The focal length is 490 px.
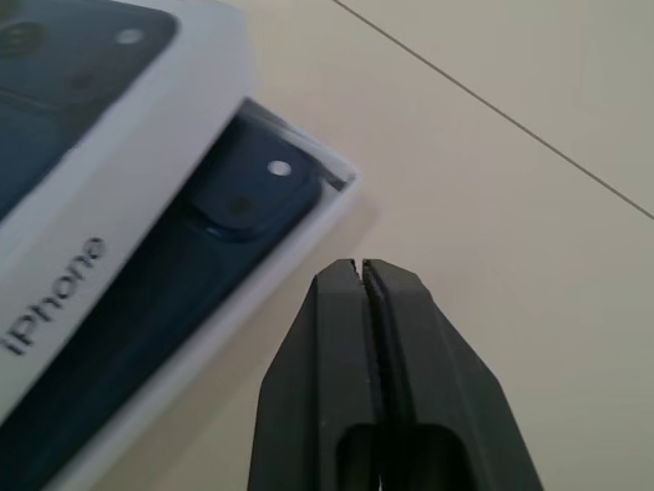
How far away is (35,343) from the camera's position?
0.370ft

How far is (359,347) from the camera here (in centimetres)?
6.8

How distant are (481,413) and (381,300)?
2.2cm

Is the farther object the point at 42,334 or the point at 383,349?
the point at 42,334

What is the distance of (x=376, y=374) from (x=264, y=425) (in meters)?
0.016

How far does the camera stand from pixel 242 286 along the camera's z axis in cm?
15.1

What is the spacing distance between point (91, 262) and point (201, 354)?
0.041 m

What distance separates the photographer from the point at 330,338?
69 millimetres

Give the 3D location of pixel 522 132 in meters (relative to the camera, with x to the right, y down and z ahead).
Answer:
(0.094, -0.054, 0.236)

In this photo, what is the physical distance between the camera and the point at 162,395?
0.430 feet

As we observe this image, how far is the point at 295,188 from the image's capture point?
0.537 ft

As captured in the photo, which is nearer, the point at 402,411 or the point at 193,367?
the point at 402,411

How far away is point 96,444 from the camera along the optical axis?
0.122 m

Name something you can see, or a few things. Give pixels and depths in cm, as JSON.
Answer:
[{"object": "phone", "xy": [239, 212], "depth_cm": 15.4}, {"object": "white box", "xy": [334, 200], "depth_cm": 18.0}]

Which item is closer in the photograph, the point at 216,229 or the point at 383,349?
the point at 383,349

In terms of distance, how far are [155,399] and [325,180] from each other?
0.316 feet

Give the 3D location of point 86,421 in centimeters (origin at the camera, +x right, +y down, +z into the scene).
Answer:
(-6.0, 4.4, 12.1)

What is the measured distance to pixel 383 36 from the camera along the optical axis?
26.1 centimetres
